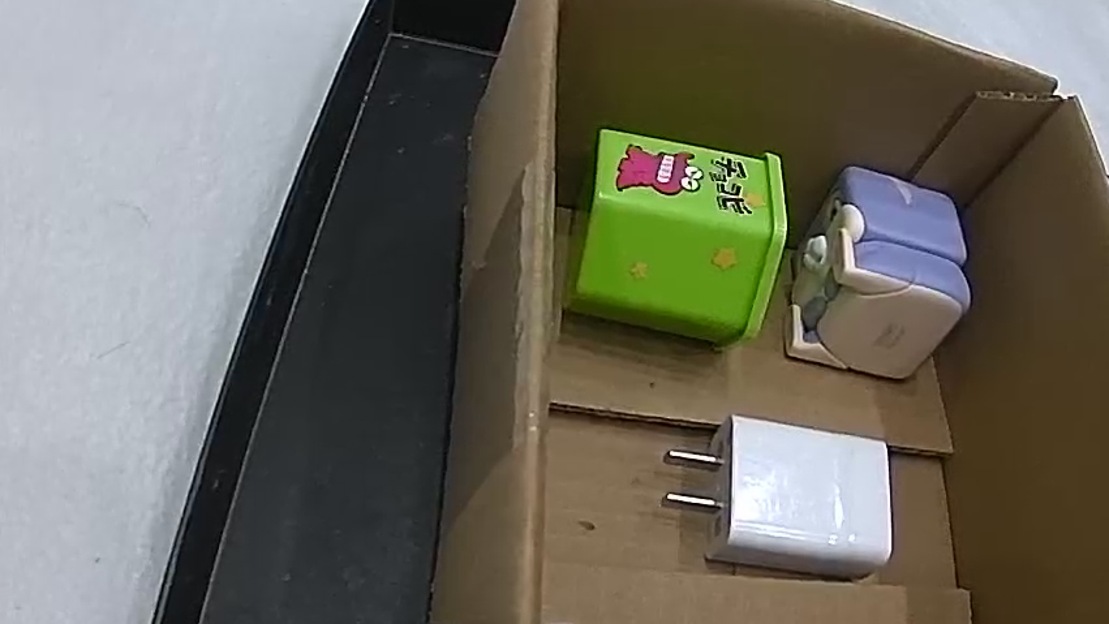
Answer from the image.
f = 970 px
Suppose the green cube at column 679, row 235 and the purple toy-like charger at column 888, row 278 trade spots. Would the green cube at column 679, row 235 then be the one farther right in the image?
Answer: yes
Left or right: which direction should I push the white plug charger at column 796, row 493 to widen its gap from the photo's centre line?
Answer: right
After rotating the frame by 180°, which direction from the green cube at column 679, row 235, left or right, would you look to find the purple toy-like charger at column 888, row 278?
Answer: left
